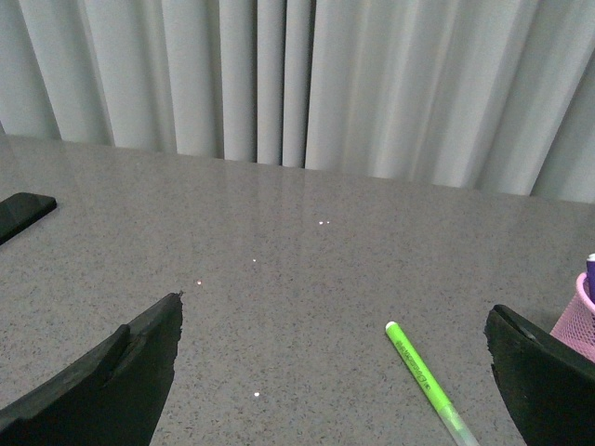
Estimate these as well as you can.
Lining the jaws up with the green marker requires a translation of 12 cm right and 22 cm down.
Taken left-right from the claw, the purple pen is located 25 cm right.
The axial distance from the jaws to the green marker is 9 cm.
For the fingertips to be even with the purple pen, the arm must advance 19 cm.
